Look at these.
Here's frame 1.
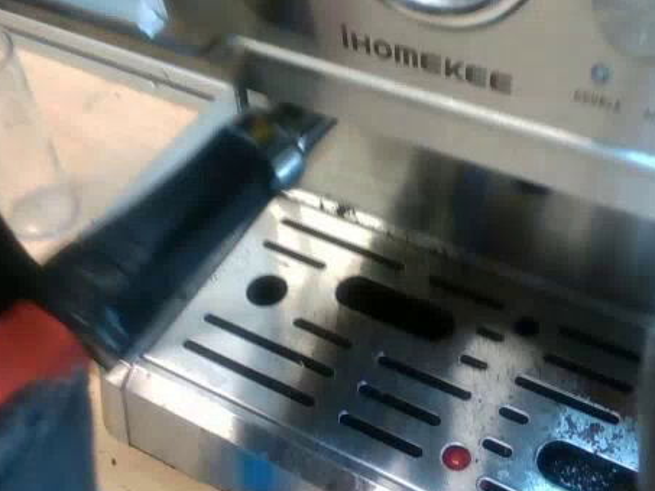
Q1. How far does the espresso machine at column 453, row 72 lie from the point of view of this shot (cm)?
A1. 18.5 cm.

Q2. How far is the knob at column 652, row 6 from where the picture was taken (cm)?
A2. 15.2 cm.

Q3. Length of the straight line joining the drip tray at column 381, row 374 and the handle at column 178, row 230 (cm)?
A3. 15.4 cm.

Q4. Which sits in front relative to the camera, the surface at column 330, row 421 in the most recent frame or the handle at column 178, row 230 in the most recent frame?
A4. The handle at column 178, row 230 in the most recent frame.

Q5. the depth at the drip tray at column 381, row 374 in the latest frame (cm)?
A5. 36.3 cm.

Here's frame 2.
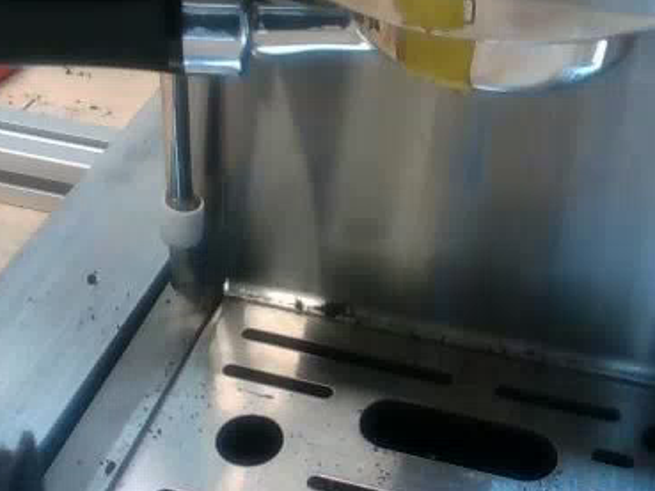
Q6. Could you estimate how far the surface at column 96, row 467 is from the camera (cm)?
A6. 30.0 cm.

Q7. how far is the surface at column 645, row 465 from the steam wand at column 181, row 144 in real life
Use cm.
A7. 15.8 cm.

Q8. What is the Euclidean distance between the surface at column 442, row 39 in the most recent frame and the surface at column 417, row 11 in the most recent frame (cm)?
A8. 1.8 cm.

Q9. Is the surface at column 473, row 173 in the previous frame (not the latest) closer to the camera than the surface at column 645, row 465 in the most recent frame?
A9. No.

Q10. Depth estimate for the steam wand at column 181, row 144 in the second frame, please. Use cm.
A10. 31.3 cm.

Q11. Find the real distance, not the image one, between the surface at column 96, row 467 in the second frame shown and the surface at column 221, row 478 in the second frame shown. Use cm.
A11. 3.5 cm.

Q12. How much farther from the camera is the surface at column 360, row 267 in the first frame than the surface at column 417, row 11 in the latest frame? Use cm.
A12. 23.2 cm.

